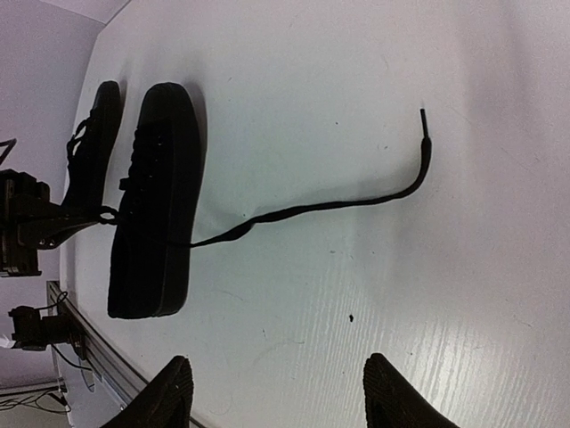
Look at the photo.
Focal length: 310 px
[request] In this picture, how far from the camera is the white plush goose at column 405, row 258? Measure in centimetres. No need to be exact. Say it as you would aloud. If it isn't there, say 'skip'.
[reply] skip
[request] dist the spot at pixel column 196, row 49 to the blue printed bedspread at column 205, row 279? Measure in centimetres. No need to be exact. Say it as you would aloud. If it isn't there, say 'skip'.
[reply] skip
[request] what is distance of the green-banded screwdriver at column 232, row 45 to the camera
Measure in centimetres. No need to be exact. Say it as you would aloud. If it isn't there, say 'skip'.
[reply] skip
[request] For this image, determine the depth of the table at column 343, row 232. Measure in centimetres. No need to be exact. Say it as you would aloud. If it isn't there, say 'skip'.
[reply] twenty centimetres
